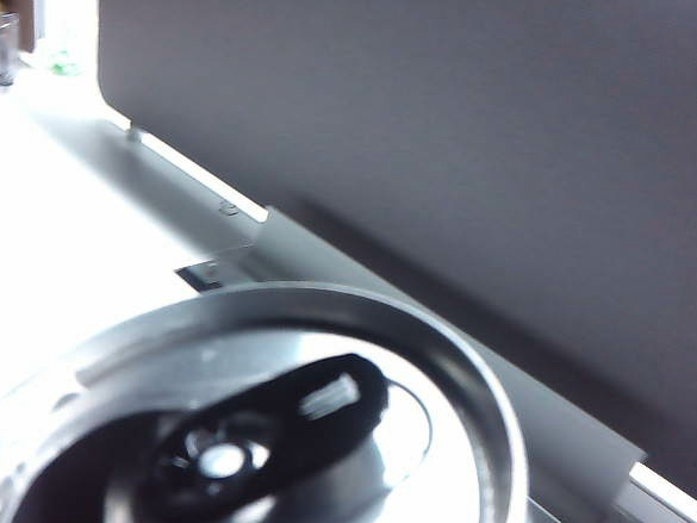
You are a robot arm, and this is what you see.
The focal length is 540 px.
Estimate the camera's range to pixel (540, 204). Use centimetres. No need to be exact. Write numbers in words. thirty-seven centimetres
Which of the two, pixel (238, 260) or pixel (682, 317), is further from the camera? pixel (238, 260)
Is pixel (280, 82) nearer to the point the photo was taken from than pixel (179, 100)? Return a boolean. true
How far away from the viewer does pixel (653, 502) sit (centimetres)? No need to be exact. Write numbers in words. thirty-seven centimetres
